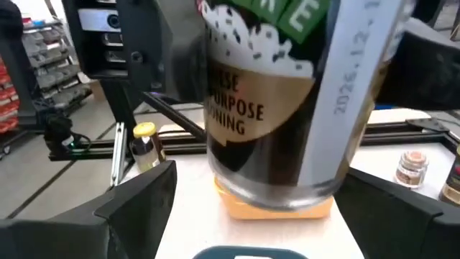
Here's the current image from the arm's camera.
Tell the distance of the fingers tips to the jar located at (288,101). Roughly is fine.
2 in
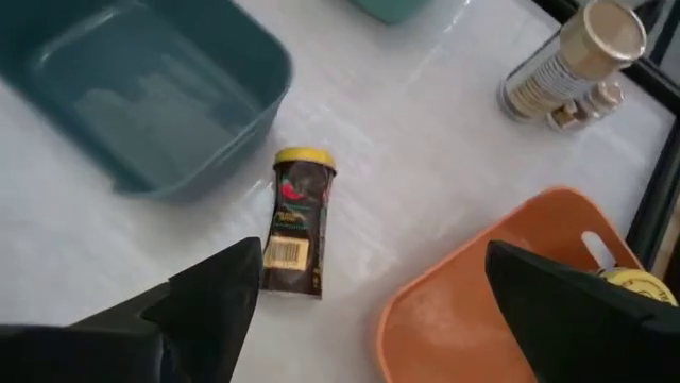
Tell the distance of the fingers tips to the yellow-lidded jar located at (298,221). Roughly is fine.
5 in
